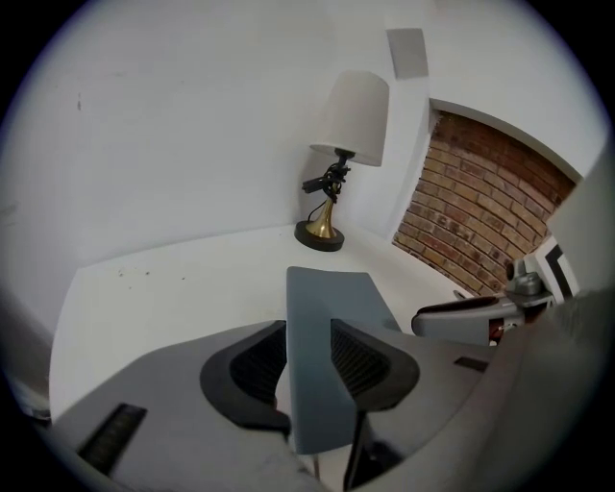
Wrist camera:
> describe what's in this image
A gripper holds a flat blue-grey object over a white surface, with a lamp with a pale shade near the wall and brickwork visible at right.
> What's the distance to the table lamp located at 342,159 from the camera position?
28.2 centimetres
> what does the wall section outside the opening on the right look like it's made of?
It looks like it's made of brick.
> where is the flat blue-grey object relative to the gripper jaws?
It's between the two gripper jaws.
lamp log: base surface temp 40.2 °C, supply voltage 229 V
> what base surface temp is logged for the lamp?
The lamp's base surface temp is logged as 40.2 °C.
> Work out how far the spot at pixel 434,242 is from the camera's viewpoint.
61.4 centimetres
